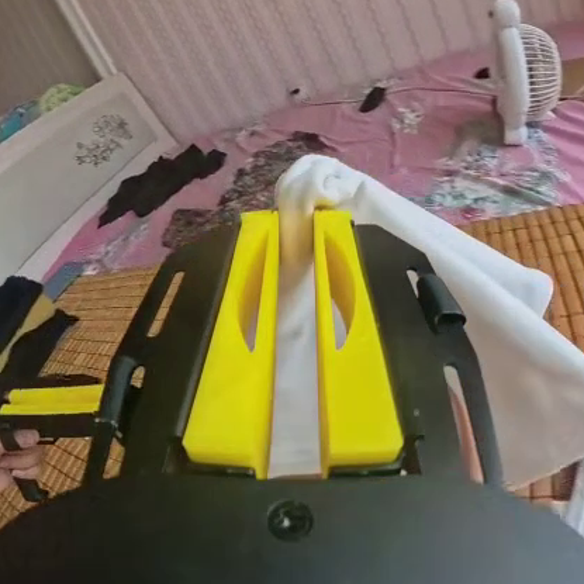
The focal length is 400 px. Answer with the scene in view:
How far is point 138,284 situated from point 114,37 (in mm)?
1599

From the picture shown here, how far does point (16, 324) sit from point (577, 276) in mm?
1267

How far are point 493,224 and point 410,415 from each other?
75.5cm

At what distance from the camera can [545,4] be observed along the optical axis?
1177 millimetres

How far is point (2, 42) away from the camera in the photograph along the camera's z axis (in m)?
1.377

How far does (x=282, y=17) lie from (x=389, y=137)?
95.2 cm

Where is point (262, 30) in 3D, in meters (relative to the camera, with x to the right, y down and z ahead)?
(-0.141, -1.226, 1.598)

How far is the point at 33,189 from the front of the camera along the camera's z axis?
57.57 inches

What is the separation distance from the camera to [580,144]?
72.9cm

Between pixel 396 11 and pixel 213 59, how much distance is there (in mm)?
950

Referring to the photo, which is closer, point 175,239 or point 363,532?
point 363,532

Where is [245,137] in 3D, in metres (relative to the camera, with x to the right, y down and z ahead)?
(-0.211, -0.688, 1.676)

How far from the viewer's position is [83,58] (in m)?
1.785

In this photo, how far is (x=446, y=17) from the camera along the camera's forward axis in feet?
4.433

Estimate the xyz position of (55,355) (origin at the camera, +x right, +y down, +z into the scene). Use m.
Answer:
(-0.668, 0.205, 1.023)

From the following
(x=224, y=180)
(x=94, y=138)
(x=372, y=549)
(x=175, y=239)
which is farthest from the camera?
(x=94, y=138)

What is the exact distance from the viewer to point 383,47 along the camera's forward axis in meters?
1.523

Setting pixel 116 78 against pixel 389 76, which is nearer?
pixel 389 76

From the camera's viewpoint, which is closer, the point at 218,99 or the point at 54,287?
the point at 54,287

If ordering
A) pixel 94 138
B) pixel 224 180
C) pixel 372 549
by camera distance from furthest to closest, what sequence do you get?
pixel 94 138 → pixel 224 180 → pixel 372 549

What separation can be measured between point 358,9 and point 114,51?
1.387 metres

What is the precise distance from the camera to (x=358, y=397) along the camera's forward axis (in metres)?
0.071

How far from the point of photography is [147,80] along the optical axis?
6.296 ft
